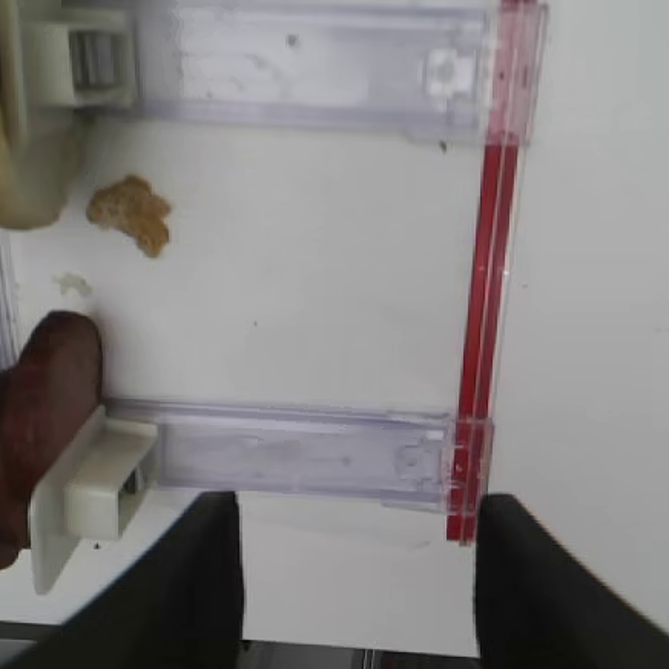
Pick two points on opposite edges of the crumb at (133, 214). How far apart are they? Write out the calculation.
Actual span ~ 1.7 cm
Edges: (123, 232), (150, 187)
Span in pixels = sqrt((150 - 123)**2 + (232 - 187)**2) = 52 px
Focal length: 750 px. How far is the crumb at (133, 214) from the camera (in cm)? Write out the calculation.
Depth = focal length * actual span / span in pixels = 750 * 1.7 / 52 = 24.5 cm
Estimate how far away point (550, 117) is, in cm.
22.0
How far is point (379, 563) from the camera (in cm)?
28.5
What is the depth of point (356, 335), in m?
0.249
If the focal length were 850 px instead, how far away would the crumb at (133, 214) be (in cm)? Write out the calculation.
Depth = focal length * actual span / span in pixels = 850 * 1.7 / 52 = 27.8 cm
